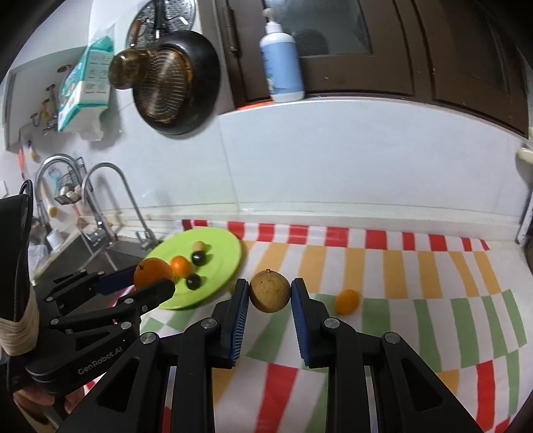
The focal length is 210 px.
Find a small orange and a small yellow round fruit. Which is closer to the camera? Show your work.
Small orange: pixel (346, 301), depth ~ 23.2 cm
Small yellow round fruit: pixel (269, 286), depth ~ 10.4 cm
Compare the depths: 10.4 < 23.2
Answer: small yellow round fruit
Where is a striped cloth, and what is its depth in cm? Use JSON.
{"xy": [432, 283], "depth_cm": 23.8}
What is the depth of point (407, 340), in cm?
18.3
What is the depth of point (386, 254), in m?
0.313
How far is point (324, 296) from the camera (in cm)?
27.3
